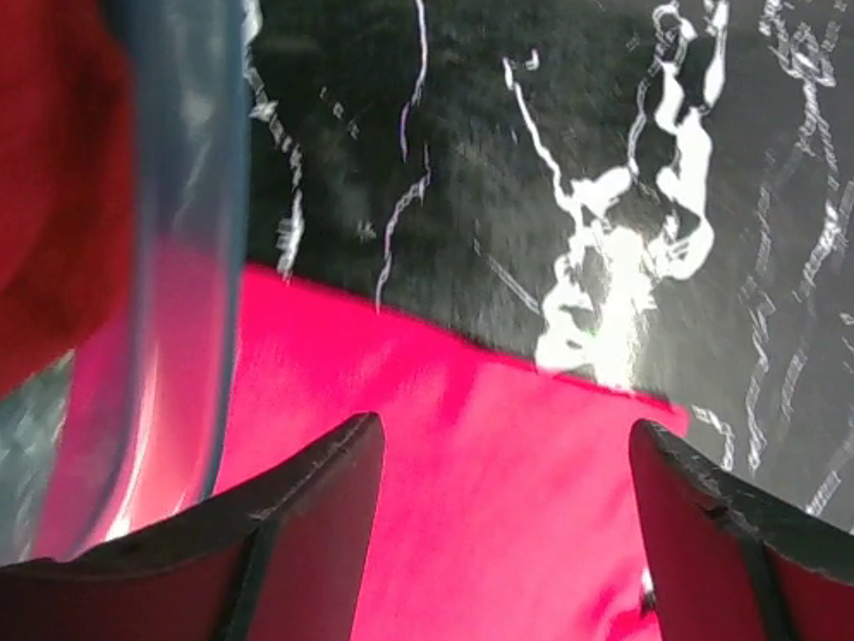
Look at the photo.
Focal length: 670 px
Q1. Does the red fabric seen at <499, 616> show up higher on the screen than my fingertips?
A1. no

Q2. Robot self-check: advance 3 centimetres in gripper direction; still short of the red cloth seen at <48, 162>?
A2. yes

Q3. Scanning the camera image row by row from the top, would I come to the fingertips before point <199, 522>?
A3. yes

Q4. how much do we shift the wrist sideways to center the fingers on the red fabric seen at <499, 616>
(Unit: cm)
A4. 0.4 centimetres left

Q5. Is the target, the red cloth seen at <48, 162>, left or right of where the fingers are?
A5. left

